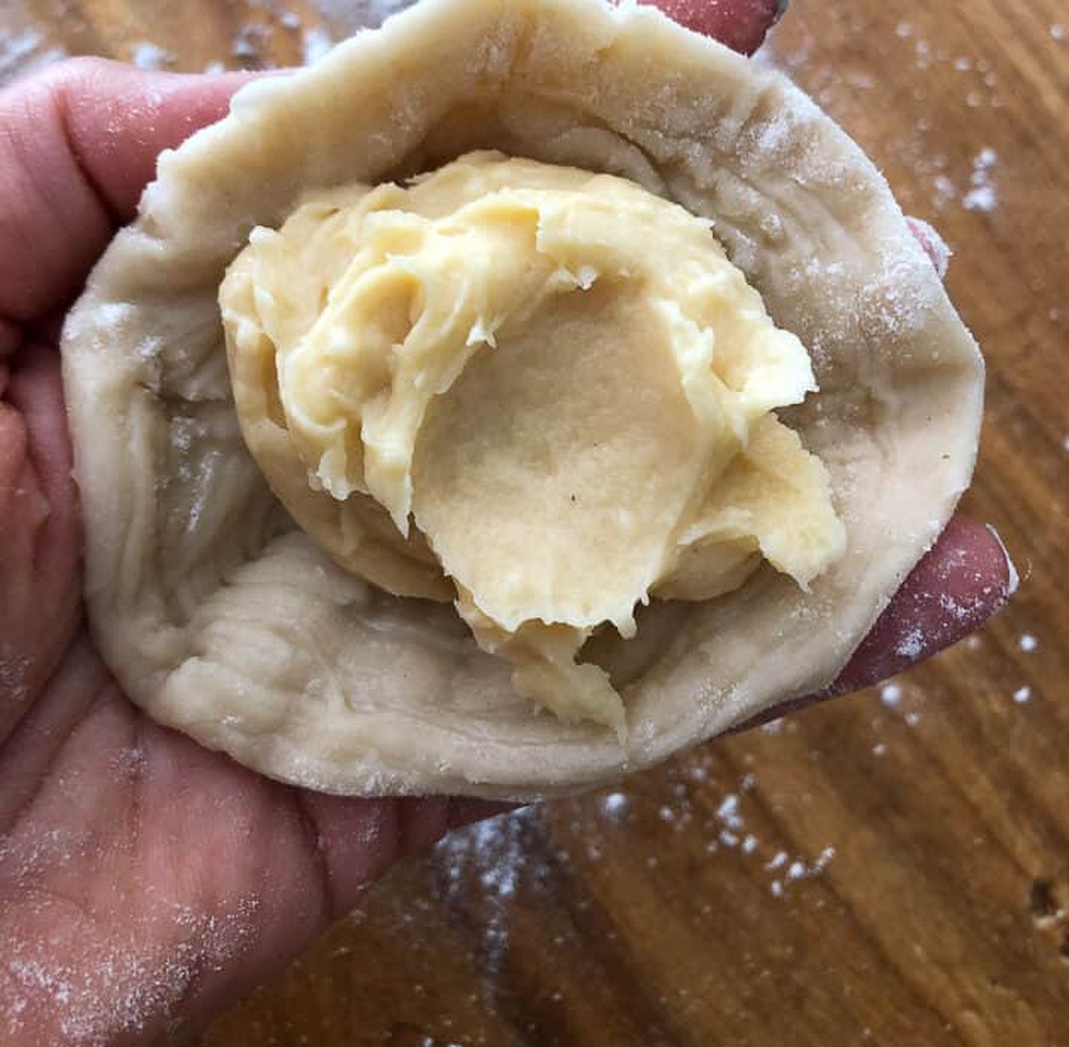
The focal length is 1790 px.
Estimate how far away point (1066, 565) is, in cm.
20.0
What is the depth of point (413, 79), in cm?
15.1
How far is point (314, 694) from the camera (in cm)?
15.9
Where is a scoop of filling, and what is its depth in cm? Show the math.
Location: (527, 407)
Edges: (233, 265), (839, 554)
Span in pixels = √((839 − 233)² + (554 − 265)²) = 671 px
True span ≈ 5.6 cm
Depth = focal length × true span / span in pixels = 1790 × 5.6 / 671 = 14.9 cm
